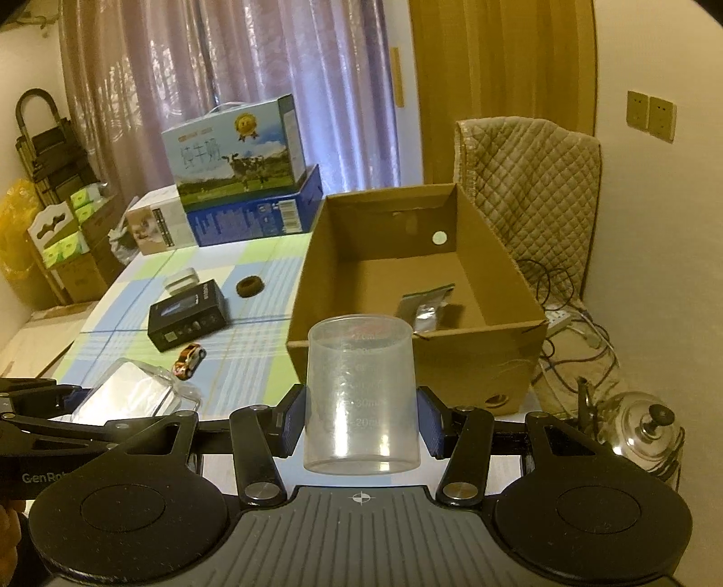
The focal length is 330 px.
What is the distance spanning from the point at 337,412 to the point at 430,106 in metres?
0.791

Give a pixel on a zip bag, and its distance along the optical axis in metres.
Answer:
[425,307], 0.384 metres

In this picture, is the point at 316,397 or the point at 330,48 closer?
the point at 316,397

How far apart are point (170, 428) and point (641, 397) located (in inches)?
27.12

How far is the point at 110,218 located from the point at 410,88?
1338 millimetres

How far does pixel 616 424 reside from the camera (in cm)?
43.5

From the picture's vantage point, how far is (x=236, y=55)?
1.185 m

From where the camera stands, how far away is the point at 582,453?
0.066 meters

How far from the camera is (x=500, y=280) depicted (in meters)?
0.356

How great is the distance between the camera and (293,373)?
0.416 metres

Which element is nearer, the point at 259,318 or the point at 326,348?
the point at 326,348

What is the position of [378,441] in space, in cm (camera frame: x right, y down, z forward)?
(0.7, 4.6, 11.6)

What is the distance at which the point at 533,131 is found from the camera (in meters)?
0.662

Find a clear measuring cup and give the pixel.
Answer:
(360, 393)

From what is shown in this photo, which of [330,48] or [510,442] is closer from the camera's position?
[510,442]

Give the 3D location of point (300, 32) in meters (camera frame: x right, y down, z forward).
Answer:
(-0.271, -1.283, 1.139)

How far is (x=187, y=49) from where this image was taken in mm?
1114

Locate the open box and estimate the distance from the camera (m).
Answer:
(452,361), 0.266 m

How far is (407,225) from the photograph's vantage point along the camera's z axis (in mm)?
540

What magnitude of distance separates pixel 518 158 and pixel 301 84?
115.1cm
